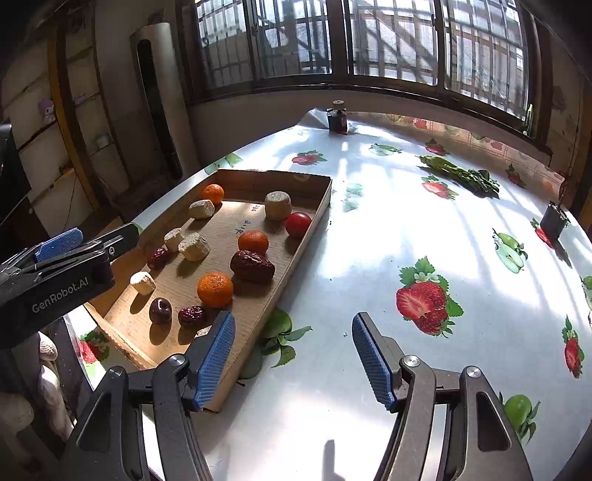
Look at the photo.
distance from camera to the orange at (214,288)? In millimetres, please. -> 185
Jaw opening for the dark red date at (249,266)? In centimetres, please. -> 2.7
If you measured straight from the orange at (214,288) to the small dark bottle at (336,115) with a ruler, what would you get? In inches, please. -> 23.2
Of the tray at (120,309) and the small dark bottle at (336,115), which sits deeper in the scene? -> small dark bottle
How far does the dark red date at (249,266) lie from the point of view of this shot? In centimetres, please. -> 20.6
